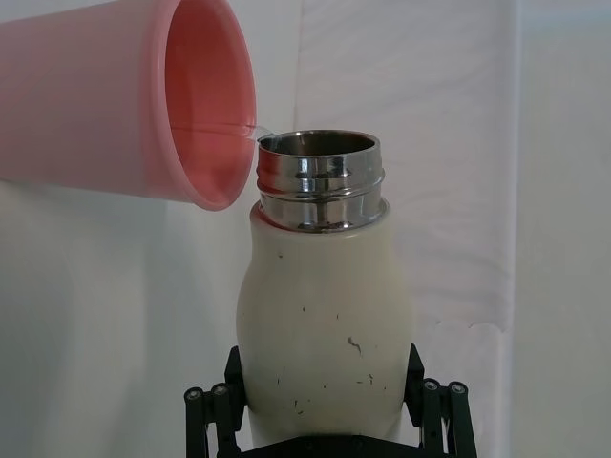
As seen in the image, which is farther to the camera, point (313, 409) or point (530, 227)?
point (530, 227)

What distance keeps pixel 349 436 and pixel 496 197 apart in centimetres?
42.3

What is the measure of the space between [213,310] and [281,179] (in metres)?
0.219

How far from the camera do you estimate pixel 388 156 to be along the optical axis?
50.4cm

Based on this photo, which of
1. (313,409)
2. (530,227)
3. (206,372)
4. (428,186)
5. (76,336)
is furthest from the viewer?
(530,227)

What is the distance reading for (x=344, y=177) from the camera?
111 millimetres

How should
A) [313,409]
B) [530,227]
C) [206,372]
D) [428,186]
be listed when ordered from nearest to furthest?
1. [313,409]
2. [206,372]
3. [428,186]
4. [530,227]

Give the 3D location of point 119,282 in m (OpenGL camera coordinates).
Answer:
(-0.098, -0.025, -0.195)

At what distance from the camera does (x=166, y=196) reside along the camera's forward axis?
0.110 metres

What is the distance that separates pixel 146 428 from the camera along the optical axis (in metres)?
0.224

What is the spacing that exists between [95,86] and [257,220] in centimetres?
5.8

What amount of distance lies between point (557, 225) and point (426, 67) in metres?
0.290

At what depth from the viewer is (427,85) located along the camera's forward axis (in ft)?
1.638

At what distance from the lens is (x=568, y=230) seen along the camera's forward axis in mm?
527

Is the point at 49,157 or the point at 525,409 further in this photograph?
the point at 525,409

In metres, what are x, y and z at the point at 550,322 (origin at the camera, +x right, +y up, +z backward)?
(0.337, -0.123, -0.519)

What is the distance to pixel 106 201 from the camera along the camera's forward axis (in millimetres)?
184

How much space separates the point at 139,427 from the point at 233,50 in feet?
0.686

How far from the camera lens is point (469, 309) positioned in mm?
467

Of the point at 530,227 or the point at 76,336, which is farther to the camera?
the point at 530,227

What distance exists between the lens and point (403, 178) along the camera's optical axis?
19.56 inches

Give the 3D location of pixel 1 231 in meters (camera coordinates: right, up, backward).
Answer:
(-0.110, 0.001, -0.133)

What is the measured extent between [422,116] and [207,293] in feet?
1.207
